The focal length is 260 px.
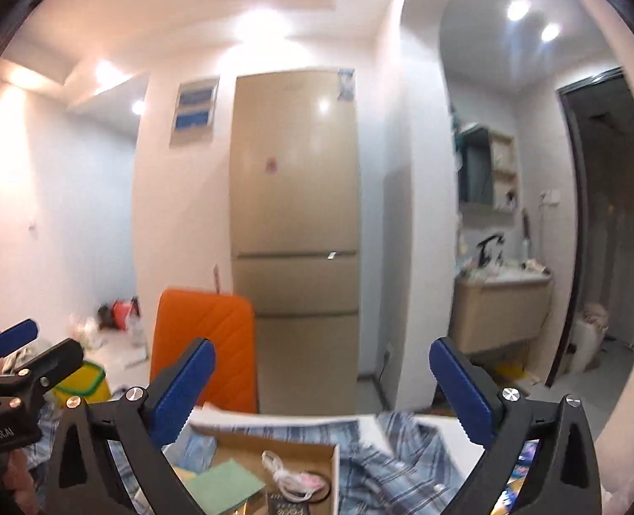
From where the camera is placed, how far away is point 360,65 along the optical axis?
4.462 feet

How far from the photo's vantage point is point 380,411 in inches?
50.74

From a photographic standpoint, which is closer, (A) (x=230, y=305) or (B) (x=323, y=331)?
(A) (x=230, y=305)

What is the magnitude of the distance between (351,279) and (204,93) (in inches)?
59.57

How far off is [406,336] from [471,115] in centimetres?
160.7

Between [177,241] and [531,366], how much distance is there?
8.730 ft

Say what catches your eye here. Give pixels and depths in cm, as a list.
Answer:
- plaid shirt [378,463]: 27.0 cm

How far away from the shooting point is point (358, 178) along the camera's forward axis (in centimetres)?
96.4

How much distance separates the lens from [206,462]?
253 mm

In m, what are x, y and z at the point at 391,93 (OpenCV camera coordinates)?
(0.404, -0.911, 1.167)

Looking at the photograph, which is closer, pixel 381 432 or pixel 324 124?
pixel 381 432

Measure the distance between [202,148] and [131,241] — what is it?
85.42 inches

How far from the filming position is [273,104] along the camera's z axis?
2.985 ft

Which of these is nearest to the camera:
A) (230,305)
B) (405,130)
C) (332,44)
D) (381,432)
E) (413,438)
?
(413,438)

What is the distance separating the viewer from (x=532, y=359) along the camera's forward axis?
129.8 cm

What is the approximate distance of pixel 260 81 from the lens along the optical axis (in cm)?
89.1

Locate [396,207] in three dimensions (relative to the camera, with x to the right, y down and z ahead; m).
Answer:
(0.410, -0.260, 1.268)

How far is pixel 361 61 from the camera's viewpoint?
135.6 cm
